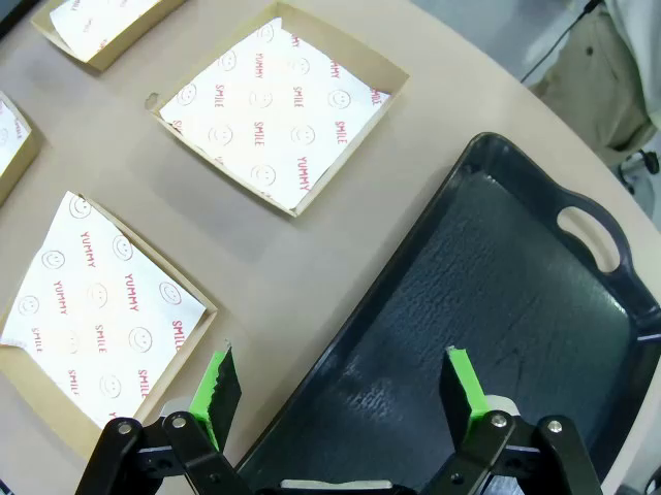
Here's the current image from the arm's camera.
Which lies at the greater depth: point 569,479 or point 245,373?
=> Point 245,373.
Let me check the distance from point 199,211 to point 518,393.
=> Around 27.5 centimeters.
How far is point 518,393 from where the picture was taken?
=> Around 25.6 centimeters.
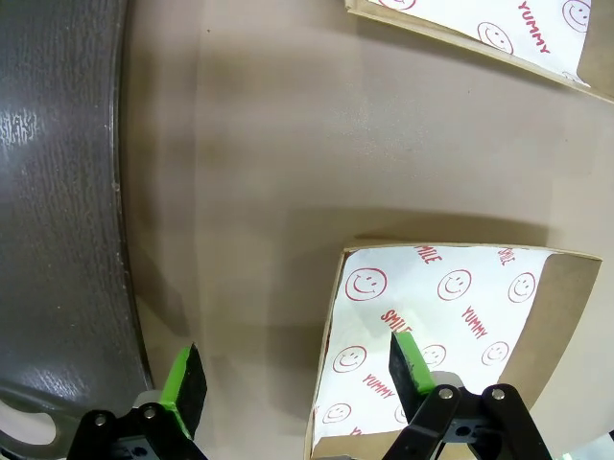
Which lies at the greater depth: point 202,99 or point 495,222?
=> Point 495,222.
Let me check the distance from point 366,243 to point 564,117.
=> Around 12.1 centimeters.
How far is point 512,57 from where the picture was taken?
=> Around 11.3 centimeters.
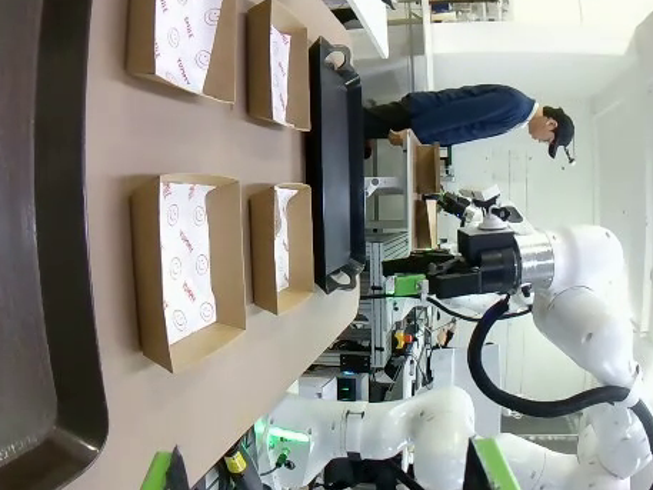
Which lies at the greater depth: point 280,366 or point 232,250?
=> Point 280,366.
Let me check the distance from point 402,389 to point 232,250.
=> Around 214.3 centimeters.
How far is point 253,30 from where the picture was taken?
=> Around 55.8 centimeters.
